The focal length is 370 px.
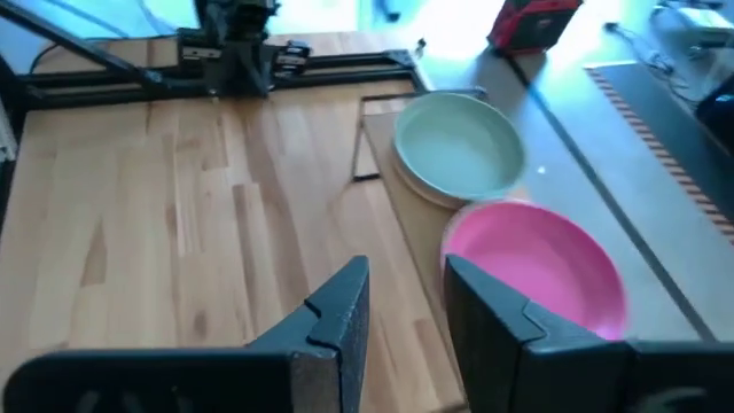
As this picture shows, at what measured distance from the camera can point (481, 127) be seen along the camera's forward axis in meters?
0.55

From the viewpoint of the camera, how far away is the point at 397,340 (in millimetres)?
537

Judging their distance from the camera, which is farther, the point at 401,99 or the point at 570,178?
the point at 570,178

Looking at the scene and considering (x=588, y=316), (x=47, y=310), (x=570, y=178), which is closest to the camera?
(x=588, y=316)

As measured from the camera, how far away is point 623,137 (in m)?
2.17

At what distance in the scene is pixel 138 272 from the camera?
0.53m

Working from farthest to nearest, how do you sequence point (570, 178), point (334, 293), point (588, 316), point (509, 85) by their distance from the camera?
point (509, 85) → point (570, 178) → point (588, 316) → point (334, 293)

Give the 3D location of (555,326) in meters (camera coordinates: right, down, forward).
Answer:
(0.032, 0.021, 0.064)

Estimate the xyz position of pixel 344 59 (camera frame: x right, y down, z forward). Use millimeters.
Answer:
(-64, -330, 821)

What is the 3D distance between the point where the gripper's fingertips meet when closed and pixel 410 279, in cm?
49.2

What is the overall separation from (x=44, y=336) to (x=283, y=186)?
37.6 centimetres

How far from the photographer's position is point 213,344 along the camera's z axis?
495 millimetres

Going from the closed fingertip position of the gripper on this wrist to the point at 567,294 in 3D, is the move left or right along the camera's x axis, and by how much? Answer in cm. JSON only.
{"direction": "right", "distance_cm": 20.7}

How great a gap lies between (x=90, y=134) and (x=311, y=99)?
0.40 metres

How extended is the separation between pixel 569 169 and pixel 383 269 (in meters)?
1.75

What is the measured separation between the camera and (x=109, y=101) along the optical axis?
673mm

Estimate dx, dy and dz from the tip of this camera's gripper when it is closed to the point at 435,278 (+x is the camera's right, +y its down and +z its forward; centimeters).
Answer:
(6.2, 6.4, 32.5)

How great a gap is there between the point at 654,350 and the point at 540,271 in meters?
0.43

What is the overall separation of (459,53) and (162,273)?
89.32 inches

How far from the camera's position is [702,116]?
2.32 metres

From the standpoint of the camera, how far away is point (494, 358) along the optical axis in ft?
0.23

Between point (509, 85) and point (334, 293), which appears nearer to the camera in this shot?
point (334, 293)

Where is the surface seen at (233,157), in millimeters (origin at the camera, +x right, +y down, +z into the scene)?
(-249, -89, 659)

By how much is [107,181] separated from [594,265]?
2.340ft

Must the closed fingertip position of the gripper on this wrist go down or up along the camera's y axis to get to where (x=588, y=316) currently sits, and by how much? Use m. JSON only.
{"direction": "down", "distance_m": 0.097}

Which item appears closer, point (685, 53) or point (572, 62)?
point (572, 62)

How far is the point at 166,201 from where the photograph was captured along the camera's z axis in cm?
59.3
